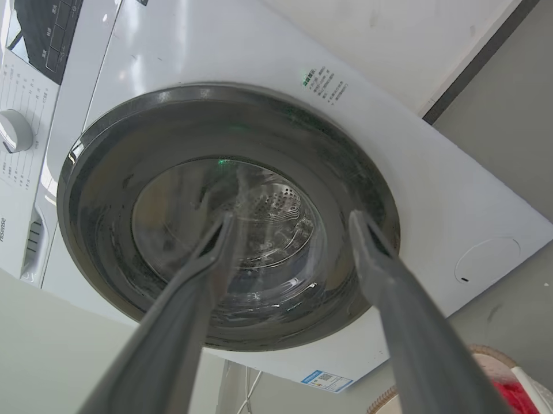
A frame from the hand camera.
Q1. Estimate how far the surface at column 201, row 192 lies from the surface at column 170, row 294 in the physical scene.
A1. 38.1 centimeters

Q2. Estimate how far the surface at column 49, row 54 lies from the surface at column 411, row 180 in the physical scene.
A2. 49.9 centimeters

Q3. Estimate how far the surface at column 47, row 226 lies from the surface at column 193, row 98 in the physical scene.
A3. 34.5 centimeters

